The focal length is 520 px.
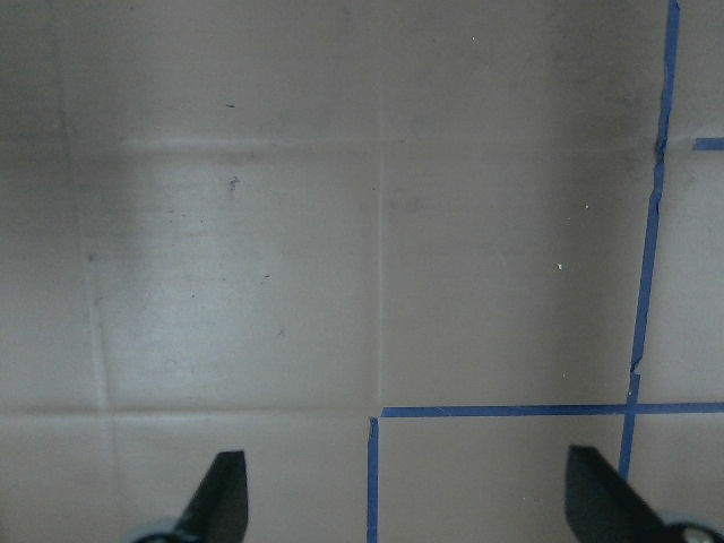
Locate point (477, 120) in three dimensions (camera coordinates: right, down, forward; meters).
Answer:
(0.089, -0.120, 0.427)

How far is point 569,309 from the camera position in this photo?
1.518 ft

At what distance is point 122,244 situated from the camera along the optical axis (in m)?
0.443

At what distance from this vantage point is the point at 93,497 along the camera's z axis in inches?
19.49

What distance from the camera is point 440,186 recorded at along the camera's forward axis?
43.8 cm

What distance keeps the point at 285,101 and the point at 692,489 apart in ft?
1.719

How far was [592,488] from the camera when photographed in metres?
0.129

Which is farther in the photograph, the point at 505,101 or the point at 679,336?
the point at 679,336

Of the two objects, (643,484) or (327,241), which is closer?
(327,241)

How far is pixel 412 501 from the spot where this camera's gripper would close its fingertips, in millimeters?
381

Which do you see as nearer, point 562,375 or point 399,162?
point 399,162

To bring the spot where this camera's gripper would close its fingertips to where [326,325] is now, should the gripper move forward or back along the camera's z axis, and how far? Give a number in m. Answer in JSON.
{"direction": "forward", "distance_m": 0.303}

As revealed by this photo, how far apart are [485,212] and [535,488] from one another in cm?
27.2

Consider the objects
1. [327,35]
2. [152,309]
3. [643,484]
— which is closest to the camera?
[327,35]

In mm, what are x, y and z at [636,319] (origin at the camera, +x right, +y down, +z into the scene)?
(238, 46, 466)

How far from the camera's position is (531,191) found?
1.443 feet

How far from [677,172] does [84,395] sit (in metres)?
0.553

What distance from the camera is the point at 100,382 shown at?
0.470 metres

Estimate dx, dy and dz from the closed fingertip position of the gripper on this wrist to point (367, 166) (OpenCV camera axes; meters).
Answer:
(-0.012, -0.144, 0.274)

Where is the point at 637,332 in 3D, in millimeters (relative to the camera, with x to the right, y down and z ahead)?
(241, 58, 468)

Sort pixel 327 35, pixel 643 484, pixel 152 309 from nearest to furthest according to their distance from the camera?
pixel 327 35 → pixel 152 309 → pixel 643 484

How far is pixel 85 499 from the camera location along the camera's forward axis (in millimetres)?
496

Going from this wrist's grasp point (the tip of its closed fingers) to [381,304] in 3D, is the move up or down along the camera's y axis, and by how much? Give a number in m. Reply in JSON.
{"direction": "up", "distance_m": 0.028}

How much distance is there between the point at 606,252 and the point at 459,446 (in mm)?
220

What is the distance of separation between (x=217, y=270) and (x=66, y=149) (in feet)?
0.509

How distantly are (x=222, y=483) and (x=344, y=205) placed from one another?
13.09 inches

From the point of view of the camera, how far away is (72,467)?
1.600 feet
